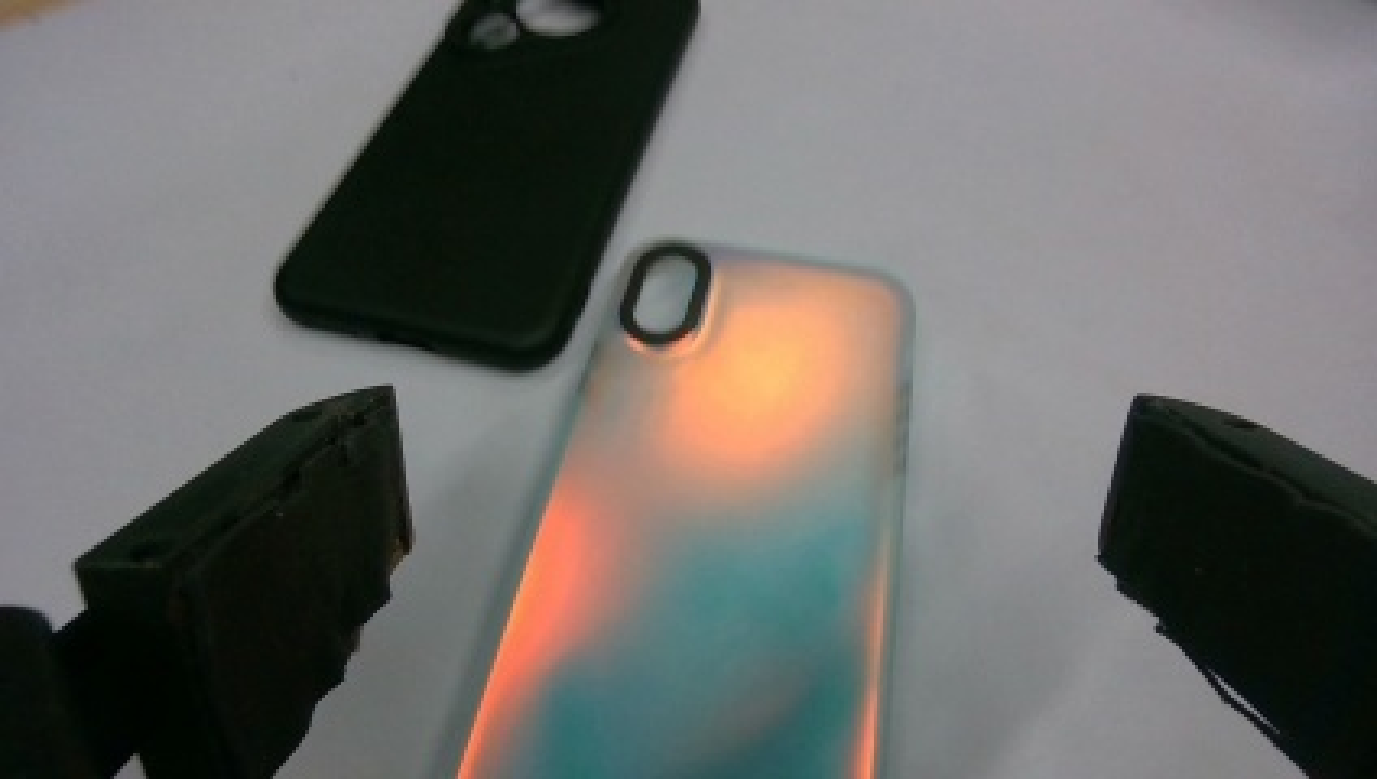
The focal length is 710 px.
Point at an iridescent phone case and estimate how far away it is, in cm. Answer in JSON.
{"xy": [716, 537], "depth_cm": 15.0}
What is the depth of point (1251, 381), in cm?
17.6
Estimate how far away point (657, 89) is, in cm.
21.7
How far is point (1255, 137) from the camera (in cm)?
22.2
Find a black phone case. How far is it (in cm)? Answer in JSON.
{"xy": [488, 180], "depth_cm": 19.3}
